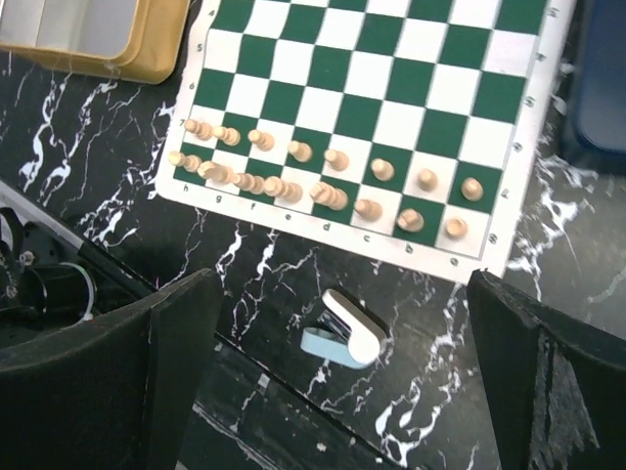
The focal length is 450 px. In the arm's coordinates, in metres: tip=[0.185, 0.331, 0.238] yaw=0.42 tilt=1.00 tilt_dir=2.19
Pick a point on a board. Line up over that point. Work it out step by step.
Board: pixel (392, 70)
Where the gripper would land: (430, 276)
Offset right in the image ≈ -0.028 m
Offset up in the image ≈ 0.173 m
Image right, in the arm's axes = (cos(yaw), sin(yaw)) = (cos(0.42), sin(0.42)) = (0.913, 0.408)
Image up, in the arm's axes = (-sin(yaw), cos(yaw)) = (-0.408, 0.913)
Move = offset right · image right + offset up · image up = -0.028 · (0.913, 0.408) + 0.173 · (-0.408, 0.913) = (-0.096, 0.147) m
Goal = tip + move = (0.185, 0.331) + (-0.096, 0.147) = (0.089, 0.478) m
Length of the move = √((-0.096)² + 0.147²) = 0.176 m
Lined up already (within 0.02 m)? 0.176 ≥ 0.02, so no
